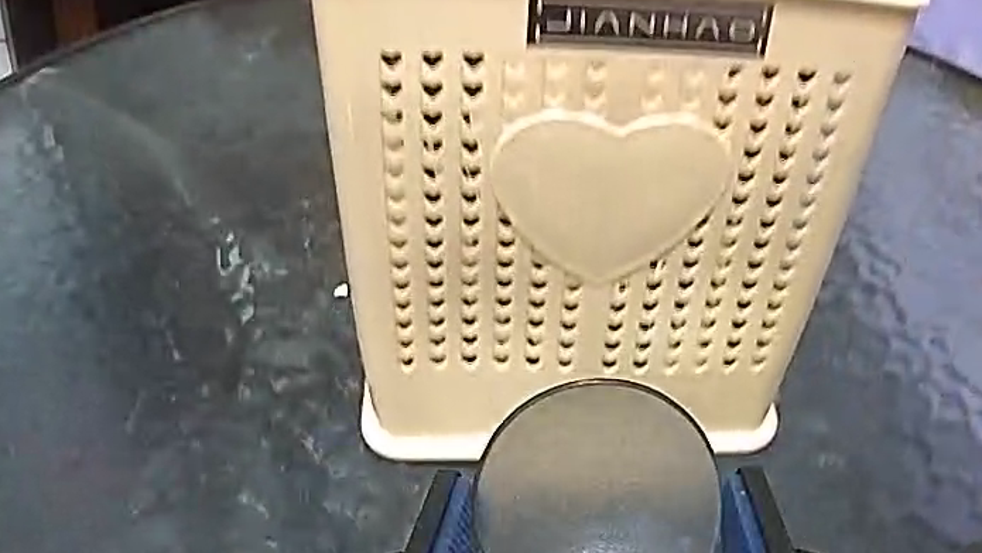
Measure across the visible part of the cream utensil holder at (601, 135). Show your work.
True size ≈ 12.9 cm
Edges: (333, 176), (863, 160)
Apparent size = √((863 - 333)² + (176 - 160)²) = 530 px
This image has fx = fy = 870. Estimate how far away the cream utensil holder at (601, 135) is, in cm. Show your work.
Distance from the camera = focal length × true size / apparent size = 870 × 12.9 / 530 = 21.2 cm
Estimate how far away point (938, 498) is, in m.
0.267
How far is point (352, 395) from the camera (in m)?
0.280
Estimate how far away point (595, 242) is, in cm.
21.5
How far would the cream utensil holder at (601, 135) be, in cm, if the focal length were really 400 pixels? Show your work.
Distance from the camera = focal length × true size / apparent size = 400 × 12.9 / 530 = 9.7 cm
